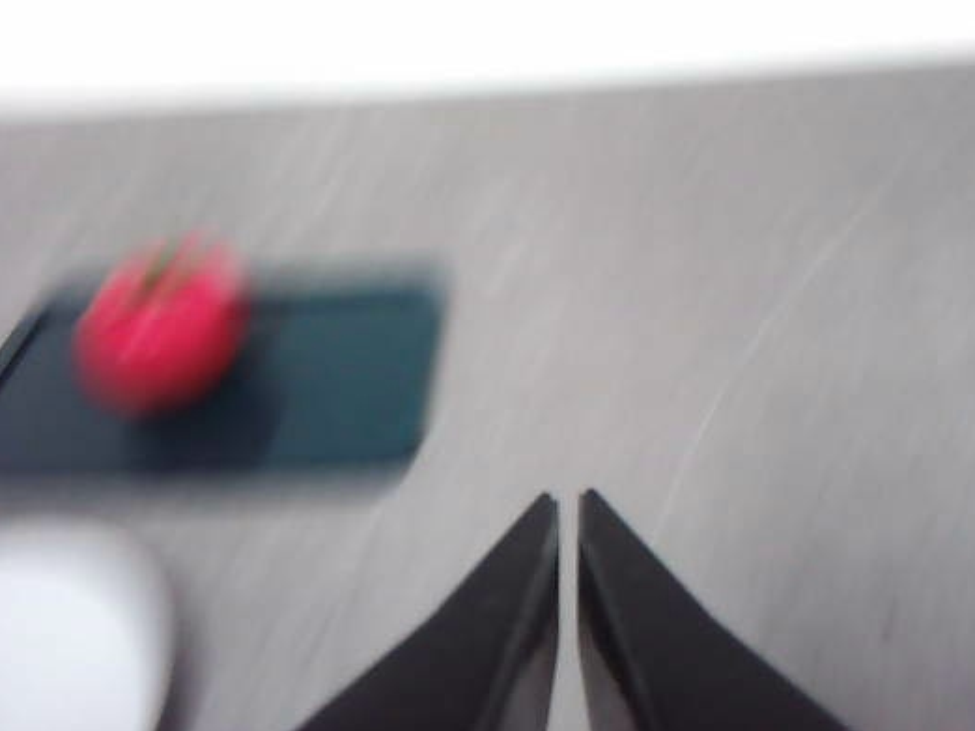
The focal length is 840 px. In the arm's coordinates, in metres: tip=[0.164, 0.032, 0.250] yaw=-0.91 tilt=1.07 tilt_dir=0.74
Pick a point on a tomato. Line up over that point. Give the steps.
Tomato: pixel (161, 329)
Going straight down, the gripper lands: below the picture
Offset right in the picture: about -0.209 m
Offset up in the picture: about 0.188 m
Picture right, in the arm's axes = (cos(yaw), sin(yaw)) = (cos(-0.91), sin(-0.91)) = (0.614, -0.790)
Picture up, in the arm's axes = (-sin(yaw), cos(yaw)) = (0.790, 0.614)
Move = offset right * picture right + offset up * picture up = -0.209 * (0.614, -0.790) + 0.188 * (0.790, 0.614) = (0.020, 0.281) m
Goal = tip + move = (0.164, 0.032) + (0.020, 0.281) = (0.184, 0.313) m
Length of the move = sqrt(0.020^2 + 0.281^2) = 0.282 m
Lined up before moving (within 0.02 m)? 0.282 >= 0.02, so no
